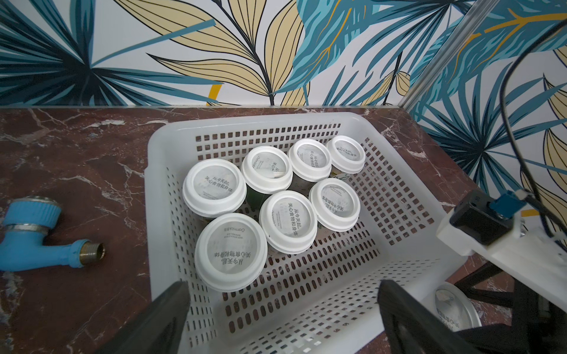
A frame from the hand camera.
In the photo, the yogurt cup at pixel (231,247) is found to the left of the gripper.
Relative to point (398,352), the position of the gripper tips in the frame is higher.
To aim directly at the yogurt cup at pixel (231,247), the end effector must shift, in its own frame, down.
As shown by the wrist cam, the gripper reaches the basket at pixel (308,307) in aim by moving down.
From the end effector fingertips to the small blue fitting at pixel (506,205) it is 20.7cm.
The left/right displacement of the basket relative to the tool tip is 3.2cm right.
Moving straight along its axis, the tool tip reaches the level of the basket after 9.1cm.
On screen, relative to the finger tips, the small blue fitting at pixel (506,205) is higher.
